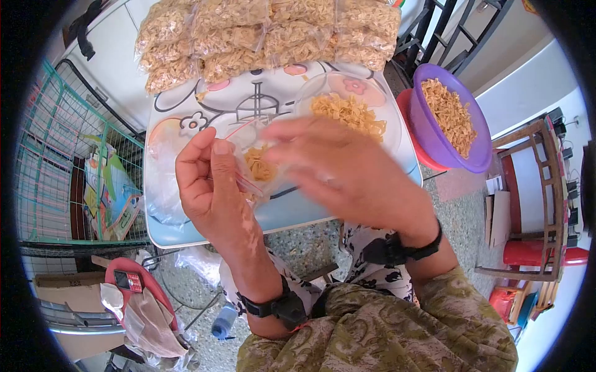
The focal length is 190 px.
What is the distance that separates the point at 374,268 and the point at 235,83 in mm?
518

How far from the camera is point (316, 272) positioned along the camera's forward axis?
2.640ft

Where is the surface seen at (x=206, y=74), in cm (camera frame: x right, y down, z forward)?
(-20.6, -23.2, 31.0)

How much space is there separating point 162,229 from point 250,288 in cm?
22.0

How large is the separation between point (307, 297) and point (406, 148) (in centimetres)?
40.0

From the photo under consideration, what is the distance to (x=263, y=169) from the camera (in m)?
0.242

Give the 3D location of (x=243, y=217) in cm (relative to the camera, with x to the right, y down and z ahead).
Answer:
(-5.5, 2.8, 16.5)

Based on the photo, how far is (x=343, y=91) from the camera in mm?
381

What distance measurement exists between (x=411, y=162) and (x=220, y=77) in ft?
1.506

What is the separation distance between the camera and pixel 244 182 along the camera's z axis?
18.9 cm

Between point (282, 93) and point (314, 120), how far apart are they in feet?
0.861

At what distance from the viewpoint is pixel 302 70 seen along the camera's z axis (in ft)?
1.238

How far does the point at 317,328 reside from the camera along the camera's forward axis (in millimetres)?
225

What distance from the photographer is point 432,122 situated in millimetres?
363

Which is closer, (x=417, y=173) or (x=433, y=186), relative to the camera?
(x=417, y=173)

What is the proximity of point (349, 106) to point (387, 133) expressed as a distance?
78 millimetres

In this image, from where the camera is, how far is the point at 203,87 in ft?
1.096

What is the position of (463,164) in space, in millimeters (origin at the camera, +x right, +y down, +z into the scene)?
(400, -55, 362)

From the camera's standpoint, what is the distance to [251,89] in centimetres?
34.9
